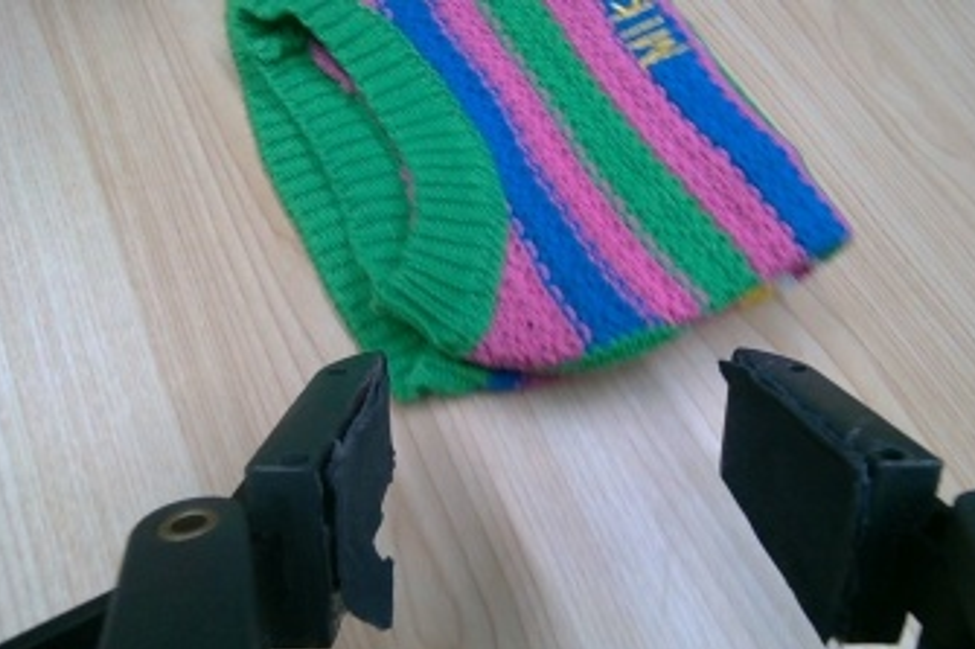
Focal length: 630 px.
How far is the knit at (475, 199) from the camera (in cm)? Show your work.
Real size ≈ 15.6 cm
Opposite edges: (280, 199), (825, 199)
Apparent size = 825 - 280 = 545 px
Depth = focal length × real size / apparent size = 630 × 15.6 / 545 = 18.0 cm
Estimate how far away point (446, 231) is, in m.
0.161
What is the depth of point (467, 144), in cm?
17.5
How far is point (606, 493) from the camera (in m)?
0.154
